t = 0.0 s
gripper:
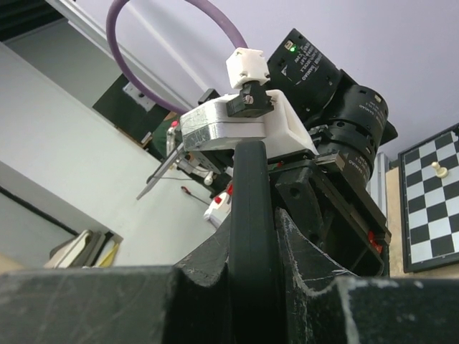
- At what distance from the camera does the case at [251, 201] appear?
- 9.6 cm
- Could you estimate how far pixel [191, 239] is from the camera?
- 299.2 cm
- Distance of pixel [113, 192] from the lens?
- 281.4 cm
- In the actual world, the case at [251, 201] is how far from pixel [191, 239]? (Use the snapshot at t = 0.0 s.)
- 298.4 cm
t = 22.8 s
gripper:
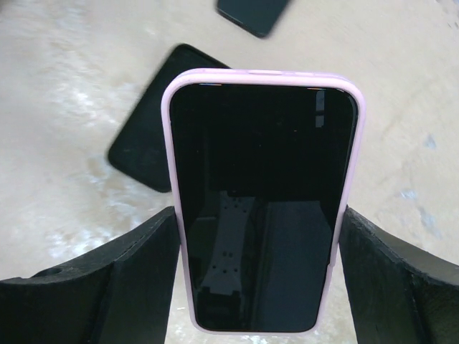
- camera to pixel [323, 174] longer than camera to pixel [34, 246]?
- no
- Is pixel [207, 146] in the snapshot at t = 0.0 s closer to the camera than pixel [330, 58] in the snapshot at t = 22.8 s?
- yes
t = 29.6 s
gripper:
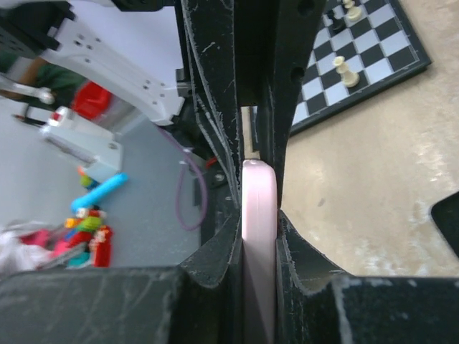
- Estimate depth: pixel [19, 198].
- 247.4 cm
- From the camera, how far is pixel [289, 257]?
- 8.7 cm
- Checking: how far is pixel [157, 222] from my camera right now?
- 71.4 cm
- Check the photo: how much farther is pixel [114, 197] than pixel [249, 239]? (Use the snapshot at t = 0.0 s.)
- 271.0 cm
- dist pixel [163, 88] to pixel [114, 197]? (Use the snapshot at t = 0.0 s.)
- 215.9 cm
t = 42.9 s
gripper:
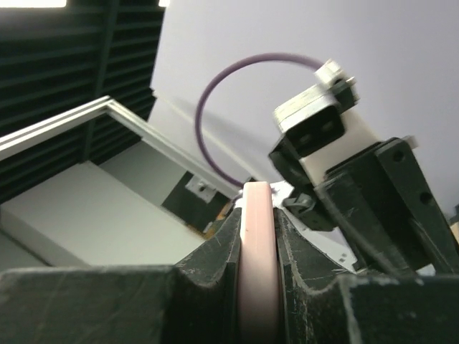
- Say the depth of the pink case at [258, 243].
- 10.4 cm
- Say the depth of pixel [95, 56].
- 281.4 cm
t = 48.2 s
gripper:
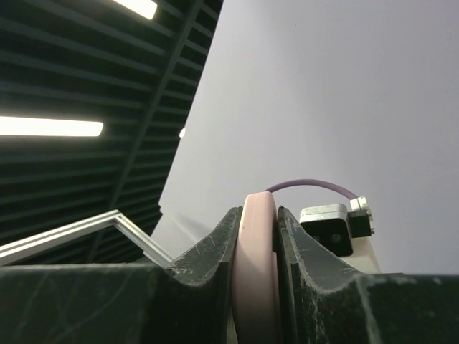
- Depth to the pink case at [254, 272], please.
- 9.3 cm
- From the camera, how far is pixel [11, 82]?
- 191.8 cm
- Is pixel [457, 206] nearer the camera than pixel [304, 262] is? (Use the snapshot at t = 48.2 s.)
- no
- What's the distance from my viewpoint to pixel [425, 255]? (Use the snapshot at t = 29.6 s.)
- 33.5 cm
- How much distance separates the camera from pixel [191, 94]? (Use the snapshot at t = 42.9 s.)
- 101.7 cm
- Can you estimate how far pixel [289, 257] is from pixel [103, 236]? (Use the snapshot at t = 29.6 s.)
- 80.3 cm
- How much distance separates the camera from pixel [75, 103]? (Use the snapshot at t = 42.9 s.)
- 294.6 cm
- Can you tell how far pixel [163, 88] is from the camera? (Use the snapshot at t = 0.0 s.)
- 84.4 cm
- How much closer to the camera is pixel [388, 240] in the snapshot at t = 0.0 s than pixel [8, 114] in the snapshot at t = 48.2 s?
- 180.3 cm
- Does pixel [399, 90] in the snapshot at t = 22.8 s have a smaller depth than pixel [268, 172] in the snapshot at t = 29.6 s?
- no
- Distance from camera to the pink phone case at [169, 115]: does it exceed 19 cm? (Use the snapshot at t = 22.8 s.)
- no
